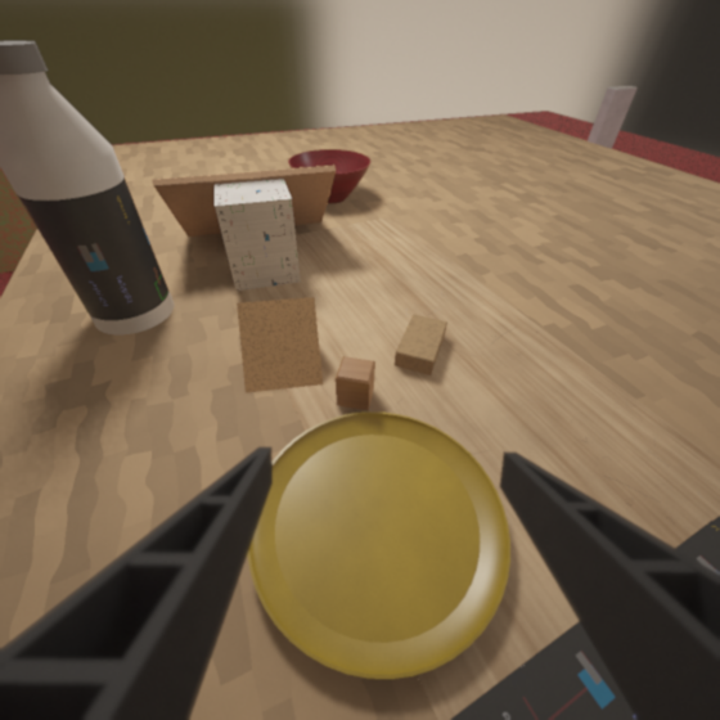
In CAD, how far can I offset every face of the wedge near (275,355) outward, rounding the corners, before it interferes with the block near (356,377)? Around 15 millimeters.
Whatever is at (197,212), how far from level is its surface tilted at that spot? Around 45°.
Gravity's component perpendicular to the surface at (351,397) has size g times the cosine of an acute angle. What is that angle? Around 90°.
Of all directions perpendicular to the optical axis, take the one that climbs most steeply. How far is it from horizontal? Around 47°.
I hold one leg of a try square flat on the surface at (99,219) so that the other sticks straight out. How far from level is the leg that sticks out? Around 0°.
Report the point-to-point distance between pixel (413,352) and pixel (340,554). Around 148 millimeters.
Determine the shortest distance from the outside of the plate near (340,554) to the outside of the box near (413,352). Around 52 millimeters.
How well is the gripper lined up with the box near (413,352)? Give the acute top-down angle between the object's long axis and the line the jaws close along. Around 69°.
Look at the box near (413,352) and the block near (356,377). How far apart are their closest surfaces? Around 29 millimeters.
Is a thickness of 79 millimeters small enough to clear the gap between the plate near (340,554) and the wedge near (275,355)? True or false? False.
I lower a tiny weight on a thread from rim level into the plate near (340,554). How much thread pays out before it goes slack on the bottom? Around 8 millimeters.
